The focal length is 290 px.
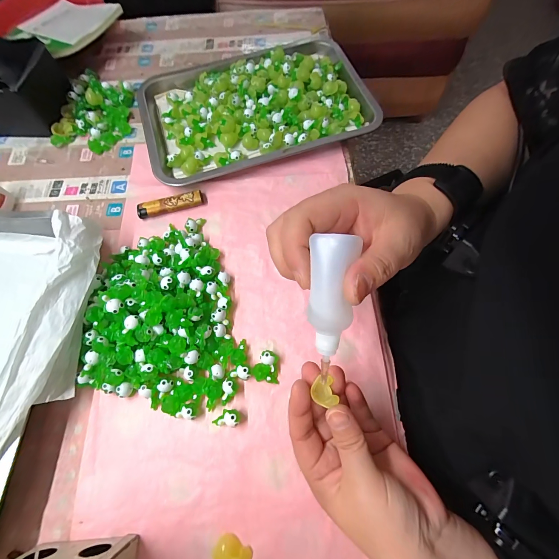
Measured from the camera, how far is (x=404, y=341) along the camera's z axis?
33.8 cm

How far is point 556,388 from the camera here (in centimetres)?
28.6

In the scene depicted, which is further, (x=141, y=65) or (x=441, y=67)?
(x=441, y=67)

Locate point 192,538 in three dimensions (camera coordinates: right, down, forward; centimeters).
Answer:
(-7.3, 21.7, 23.6)

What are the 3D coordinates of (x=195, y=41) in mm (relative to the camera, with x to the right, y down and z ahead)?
(-141, -398, 482)

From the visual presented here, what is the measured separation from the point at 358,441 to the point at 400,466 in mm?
51

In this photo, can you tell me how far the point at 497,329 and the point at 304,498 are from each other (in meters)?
0.268

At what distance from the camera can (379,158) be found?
129.3 cm

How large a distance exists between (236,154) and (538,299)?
38.5cm

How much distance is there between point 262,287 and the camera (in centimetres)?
31.9

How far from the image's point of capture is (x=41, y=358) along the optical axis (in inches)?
9.84

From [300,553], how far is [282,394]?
122 millimetres

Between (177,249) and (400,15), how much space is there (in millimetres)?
1040

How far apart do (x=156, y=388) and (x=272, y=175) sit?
286mm

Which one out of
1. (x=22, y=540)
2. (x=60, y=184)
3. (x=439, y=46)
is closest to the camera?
(x=22, y=540)

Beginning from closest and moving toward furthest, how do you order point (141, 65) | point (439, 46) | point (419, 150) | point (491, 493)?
point (491, 493)
point (141, 65)
point (439, 46)
point (419, 150)

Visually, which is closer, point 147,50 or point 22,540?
point 22,540

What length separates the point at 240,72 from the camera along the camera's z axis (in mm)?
418

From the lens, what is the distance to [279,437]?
26.4 centimetres

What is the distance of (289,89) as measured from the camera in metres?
0.399

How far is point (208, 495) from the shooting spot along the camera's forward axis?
0.247m

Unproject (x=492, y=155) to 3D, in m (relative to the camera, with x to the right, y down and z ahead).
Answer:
(0.199, -0.115, 0.270)

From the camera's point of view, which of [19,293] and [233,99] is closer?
[19,293]
